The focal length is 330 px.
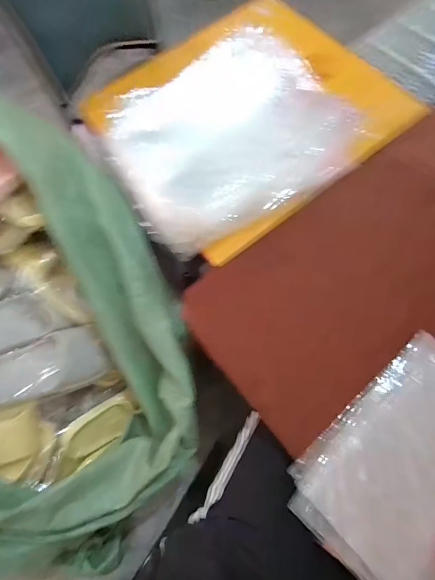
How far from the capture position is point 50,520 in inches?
20.26

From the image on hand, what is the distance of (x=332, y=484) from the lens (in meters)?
0.448

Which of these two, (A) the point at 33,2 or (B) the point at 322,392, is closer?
(B) the point at 322,392

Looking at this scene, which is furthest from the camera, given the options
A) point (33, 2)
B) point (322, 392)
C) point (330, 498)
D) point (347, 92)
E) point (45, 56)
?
point (347, 92)

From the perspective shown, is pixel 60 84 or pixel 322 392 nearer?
pixel 322 392

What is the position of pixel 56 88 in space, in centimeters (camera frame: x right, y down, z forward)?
(-36.7, -46.0, 75.3)

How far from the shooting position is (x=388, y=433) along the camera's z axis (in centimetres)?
47.3

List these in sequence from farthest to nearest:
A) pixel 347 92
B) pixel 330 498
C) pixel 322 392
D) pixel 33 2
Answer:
pixel 347 92 → pixel 33 2 → pixel 322 392 → pixel 330 498

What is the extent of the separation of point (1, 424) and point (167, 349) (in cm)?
33.1

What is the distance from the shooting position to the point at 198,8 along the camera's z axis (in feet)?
4.868

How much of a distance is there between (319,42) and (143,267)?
0.682 metres

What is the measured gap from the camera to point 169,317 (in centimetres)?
60.9

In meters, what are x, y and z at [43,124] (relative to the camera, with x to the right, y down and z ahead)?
(-0.301, -0.285, 0.569)

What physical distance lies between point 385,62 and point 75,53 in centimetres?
77.7

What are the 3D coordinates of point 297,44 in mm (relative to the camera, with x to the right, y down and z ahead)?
(193, -590, 792)

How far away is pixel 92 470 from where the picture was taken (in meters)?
0.569

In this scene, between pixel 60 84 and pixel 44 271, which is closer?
pixel 44 271

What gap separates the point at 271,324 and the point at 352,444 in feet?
0.763

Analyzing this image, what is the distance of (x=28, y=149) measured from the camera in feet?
1.857

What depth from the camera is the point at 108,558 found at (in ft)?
2.722

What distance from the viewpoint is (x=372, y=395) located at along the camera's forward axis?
482mm

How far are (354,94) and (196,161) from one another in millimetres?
490

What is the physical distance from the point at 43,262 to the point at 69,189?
154mm
